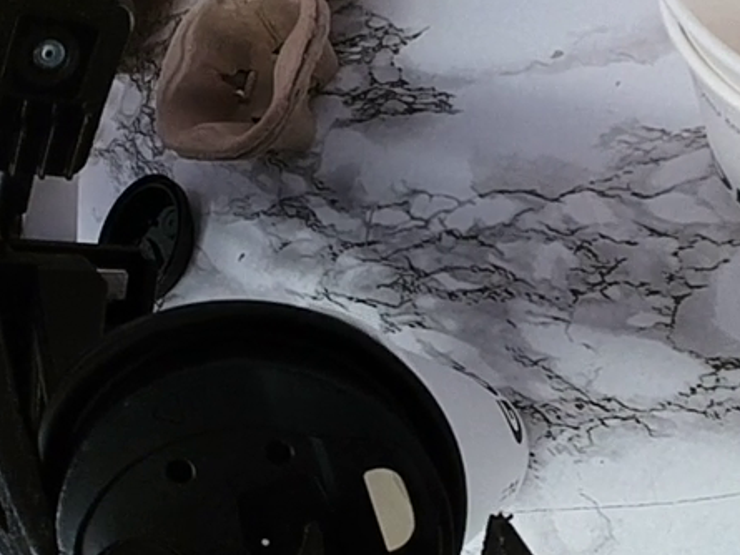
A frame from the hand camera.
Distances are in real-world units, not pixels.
[request] How much distance lies between the spot at pixel column 351, row 90 and the spot at pixel column 709, row 80, point to point?
[reply] 226 millimetres
[request] i need the depth for the spot at pixel column 54, row 2
[reply] 100 millimetres
[request] Tell me how far into the scene the spot at pixel column 168, row 127 sits, measured from the camera.
[reply] 296 millimetres
